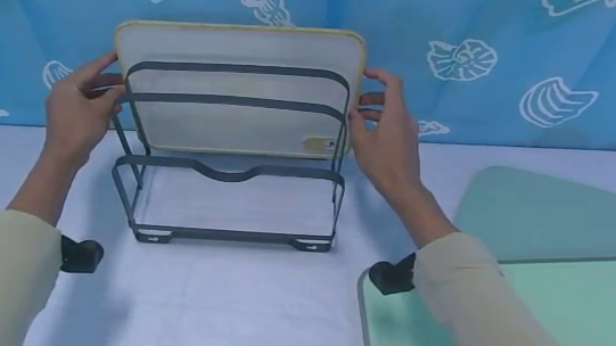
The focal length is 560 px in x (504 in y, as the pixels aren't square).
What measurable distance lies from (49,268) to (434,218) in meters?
0.327

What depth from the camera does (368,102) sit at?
0.625 m

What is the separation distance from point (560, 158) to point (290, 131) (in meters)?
0.384

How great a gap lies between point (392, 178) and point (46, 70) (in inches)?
17.13

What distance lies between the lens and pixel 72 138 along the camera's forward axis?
1.701ft

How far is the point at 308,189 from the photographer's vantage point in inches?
29.74

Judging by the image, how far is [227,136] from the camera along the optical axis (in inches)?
26.68

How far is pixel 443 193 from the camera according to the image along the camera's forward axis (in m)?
0.730

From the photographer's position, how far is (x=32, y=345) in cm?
59.1

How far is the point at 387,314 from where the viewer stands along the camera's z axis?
0.631 metres

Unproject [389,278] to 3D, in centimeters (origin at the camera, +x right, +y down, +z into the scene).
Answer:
(7.3, 10.5, 52.1)

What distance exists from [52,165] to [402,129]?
332mm

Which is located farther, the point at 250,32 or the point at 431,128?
the point at 431,128

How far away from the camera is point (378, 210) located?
0.714 m

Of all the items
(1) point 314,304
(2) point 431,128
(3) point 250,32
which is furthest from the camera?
(2) point 431,128

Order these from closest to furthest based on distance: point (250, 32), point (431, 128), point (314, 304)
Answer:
point (250, 32), point (314, 304), point (431, 128)

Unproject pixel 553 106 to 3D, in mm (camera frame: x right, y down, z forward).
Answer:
(308, -94, 720)

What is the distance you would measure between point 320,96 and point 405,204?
0.185 meters

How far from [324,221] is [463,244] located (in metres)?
0.274

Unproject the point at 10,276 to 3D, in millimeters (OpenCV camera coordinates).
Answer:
(-207, 80, 388)

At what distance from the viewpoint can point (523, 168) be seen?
75.5 centimetres
